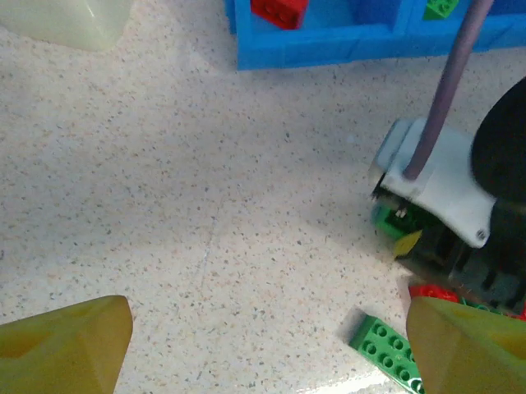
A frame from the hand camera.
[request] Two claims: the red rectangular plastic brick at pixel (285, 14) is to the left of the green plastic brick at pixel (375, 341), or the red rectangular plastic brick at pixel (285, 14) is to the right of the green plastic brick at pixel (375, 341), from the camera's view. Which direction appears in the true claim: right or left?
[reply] left
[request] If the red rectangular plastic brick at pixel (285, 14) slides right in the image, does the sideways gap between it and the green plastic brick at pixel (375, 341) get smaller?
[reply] yes
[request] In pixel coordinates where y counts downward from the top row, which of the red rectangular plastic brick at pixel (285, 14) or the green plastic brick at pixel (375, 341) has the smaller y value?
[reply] the red rectangular plastic brick
